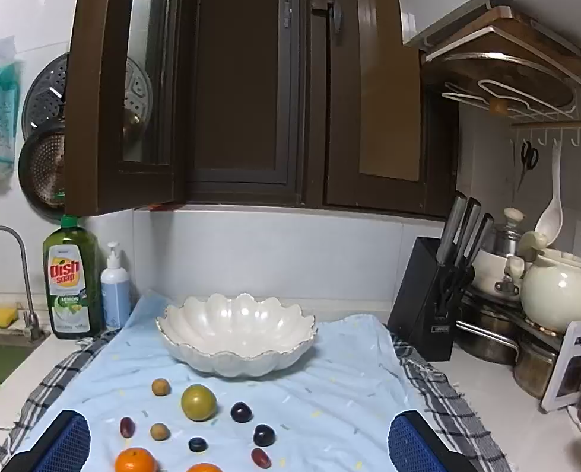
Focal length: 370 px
farther of the point at (118, 286) and the point at (485, 201): point at (485, 201)
lens-to-point at (120, 28) distance (cm): 43.7
the point at (89, 181) depth value (cm): 43.2
camera range to the point at (149, 254) (cm): 73.4
